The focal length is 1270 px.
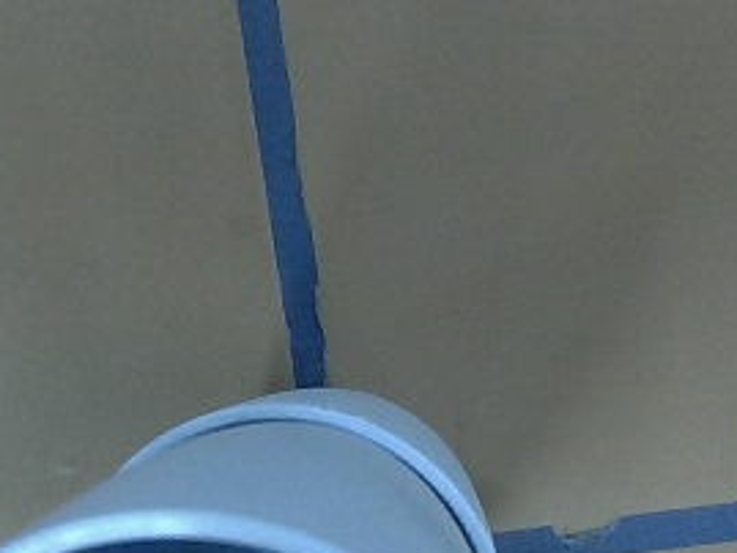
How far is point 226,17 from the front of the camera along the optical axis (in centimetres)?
31.6

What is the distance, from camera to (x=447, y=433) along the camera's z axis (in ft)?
1.035

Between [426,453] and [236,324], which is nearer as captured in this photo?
[426,453]

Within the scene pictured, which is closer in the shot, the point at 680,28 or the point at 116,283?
the point at 680,28

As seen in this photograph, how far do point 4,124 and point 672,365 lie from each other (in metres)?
0.177

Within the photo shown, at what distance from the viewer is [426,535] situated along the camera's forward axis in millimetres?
191

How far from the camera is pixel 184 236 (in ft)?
1.052

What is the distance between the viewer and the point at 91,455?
327 mm

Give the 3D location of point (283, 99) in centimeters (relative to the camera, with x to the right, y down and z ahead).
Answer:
(-2.1, -4.4, 31.6)

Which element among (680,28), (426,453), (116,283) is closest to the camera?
(426,453)

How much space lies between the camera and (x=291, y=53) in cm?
31.5

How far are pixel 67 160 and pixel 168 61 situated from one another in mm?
36

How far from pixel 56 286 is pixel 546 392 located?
0.416 feet

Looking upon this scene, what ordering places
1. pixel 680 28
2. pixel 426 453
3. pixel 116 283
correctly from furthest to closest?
pixel 116 283 → pixel 680 28 → pixel 426 453

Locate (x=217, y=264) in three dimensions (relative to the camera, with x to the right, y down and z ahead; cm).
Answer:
(-3.8, -0.3, 32.0)

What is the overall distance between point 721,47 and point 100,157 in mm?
155

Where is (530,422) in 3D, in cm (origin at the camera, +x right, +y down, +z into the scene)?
(4.0, 3.7, 31.3)

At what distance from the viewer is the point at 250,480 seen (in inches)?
7.06

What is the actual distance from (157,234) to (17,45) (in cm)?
5.8

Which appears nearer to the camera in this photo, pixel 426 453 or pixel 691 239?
pixel 426 453

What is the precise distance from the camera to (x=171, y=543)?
25.7cm

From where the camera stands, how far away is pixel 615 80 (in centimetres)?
30.5
